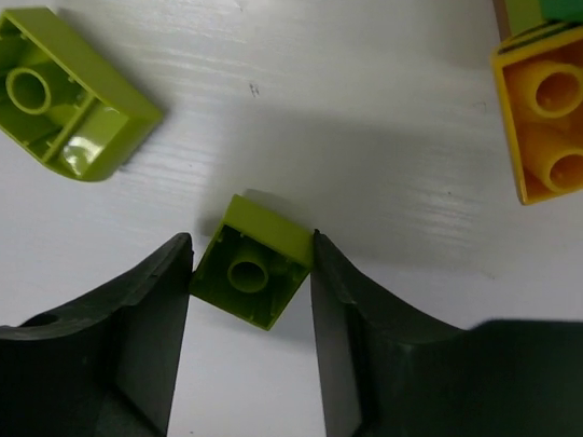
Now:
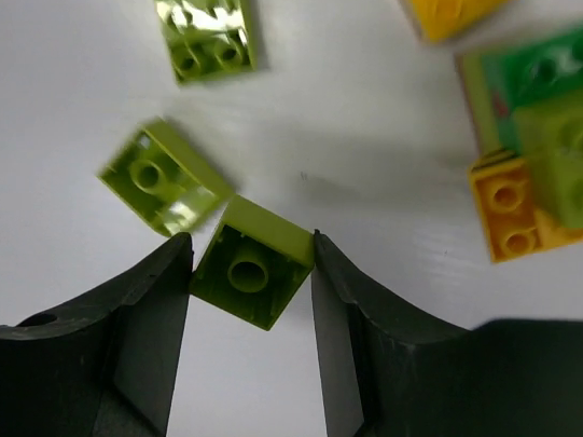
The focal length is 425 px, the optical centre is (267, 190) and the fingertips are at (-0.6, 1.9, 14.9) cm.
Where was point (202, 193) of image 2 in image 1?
[107, 114]
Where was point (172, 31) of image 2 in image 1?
out of view
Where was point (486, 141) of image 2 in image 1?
[517, 20]
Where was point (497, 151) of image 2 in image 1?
[540, 26]
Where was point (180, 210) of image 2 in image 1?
[83, 143]
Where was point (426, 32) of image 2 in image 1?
out of view
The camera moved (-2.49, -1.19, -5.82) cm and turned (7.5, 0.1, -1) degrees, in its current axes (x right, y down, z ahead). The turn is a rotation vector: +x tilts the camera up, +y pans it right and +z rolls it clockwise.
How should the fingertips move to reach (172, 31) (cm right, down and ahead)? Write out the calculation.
In image 1: out of view, so can't triangulate
Estimated depth ≈ 15.3 cm
Right of the camera = (x − centre x) × depth ÷ focal length = (172 − 267) × 15.3 ÷ 425 = -3.4 cm
Down from the camera = (y − centre y) × depth ÷ focal length = (31 − 190) × 15.3 ÷ 425 = -5.7 cm
From the fingertips = (right, down, depth) − fingertips = (-3.4, -5.7, 15.3) − (-0.6, 1.9, 14.9) = (-2.8, -7.6, 0.4) cm
Would closing now pinch that exact spot? no
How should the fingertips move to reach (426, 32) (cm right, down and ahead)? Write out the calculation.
In image 1: out of view, so can't triangulate
Estimated depth ≈ 14.3 cm
Right of the camera = (x − centre x) × depth ÷ focal length = (426 − 267) × 14.3 ÷ 425 = 5.3 cm
Down from the camera = (y − centre y) × depth ÷ focal length = (32 − 190) × 14.3 ÷ 425 = -5.3 cm
From the fingertips = (right, down, depth) − fingertips = (5.3, -5.3, 14.3) − (-0.6, 1.9, 14.9) = (5.9, -7.2, -0.6) cm
Would closing now pinch that exact spot? no
